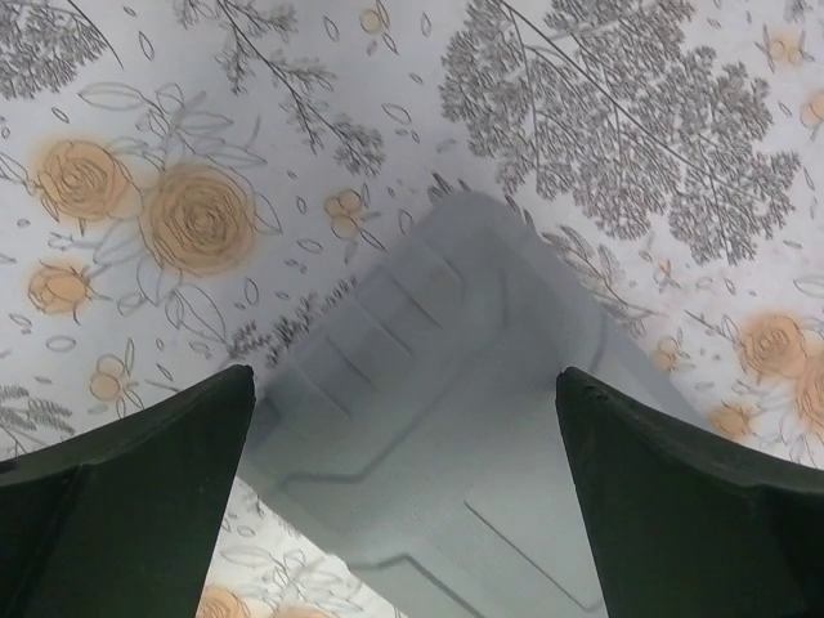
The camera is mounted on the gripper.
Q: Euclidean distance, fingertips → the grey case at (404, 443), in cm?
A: around 2.0 cm
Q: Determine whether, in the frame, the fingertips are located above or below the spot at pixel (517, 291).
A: below
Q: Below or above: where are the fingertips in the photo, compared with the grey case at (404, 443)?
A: above
